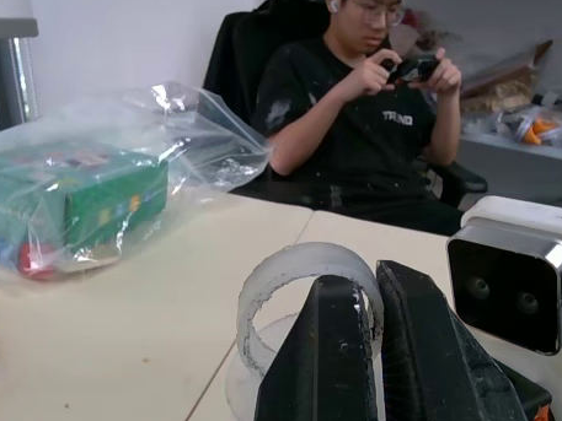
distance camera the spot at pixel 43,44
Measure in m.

0.872 m

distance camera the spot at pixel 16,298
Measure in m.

0.438 m

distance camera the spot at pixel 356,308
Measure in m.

0.076 m

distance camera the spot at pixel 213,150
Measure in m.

0.648 m

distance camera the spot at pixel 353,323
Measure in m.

0.072 m

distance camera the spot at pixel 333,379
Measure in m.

0.062 m

